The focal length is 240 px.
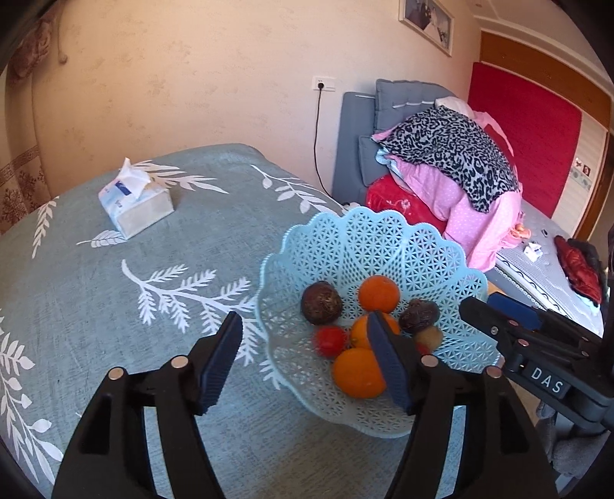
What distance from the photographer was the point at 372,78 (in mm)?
1276

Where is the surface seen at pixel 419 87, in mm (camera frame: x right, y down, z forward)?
(857, -1236, 1278)

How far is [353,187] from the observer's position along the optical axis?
59.70 inches

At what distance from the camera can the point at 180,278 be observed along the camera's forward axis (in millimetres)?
232

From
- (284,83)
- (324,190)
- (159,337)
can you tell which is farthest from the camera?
(324,190)

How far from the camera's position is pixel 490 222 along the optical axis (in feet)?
2.81

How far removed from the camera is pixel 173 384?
59mm

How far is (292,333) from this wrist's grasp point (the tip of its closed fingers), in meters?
0.06

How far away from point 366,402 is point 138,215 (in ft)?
1.12

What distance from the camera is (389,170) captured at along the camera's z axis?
134.3 cm

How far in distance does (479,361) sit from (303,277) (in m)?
0.18

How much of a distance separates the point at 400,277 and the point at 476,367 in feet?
0.43

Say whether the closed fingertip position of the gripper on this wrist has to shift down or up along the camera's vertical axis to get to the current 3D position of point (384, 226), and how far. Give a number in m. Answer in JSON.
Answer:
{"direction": "up", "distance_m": 0.065}

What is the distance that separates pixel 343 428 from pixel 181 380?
0.14m

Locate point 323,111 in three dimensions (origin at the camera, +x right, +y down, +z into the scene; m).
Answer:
(0.117, -0.870, 1.264)

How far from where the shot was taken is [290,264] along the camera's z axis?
212 millimetres

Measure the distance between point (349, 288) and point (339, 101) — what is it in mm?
1455

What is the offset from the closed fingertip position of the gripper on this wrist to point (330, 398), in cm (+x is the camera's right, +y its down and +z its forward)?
(1.8, 6.2, 0.5)

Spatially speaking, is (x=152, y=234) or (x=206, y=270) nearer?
(x=206, y=270)

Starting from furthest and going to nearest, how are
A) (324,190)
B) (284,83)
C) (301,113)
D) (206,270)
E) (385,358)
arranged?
(324,190) > (301,113) > (284,83) > (206,270) > (385,358)

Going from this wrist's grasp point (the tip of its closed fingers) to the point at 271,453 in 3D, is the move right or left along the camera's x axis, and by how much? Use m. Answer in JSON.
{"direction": "left", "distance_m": 0.023}

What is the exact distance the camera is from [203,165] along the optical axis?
1.408 ft

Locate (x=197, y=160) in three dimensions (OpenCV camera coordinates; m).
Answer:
(-0.225, -0.198, 0.437)

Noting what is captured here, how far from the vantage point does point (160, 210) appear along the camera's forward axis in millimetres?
295

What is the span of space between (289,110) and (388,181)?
0.72 meters

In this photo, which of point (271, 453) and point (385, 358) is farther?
point (271, 453)

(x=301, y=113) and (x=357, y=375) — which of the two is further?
(x=301, y=113)
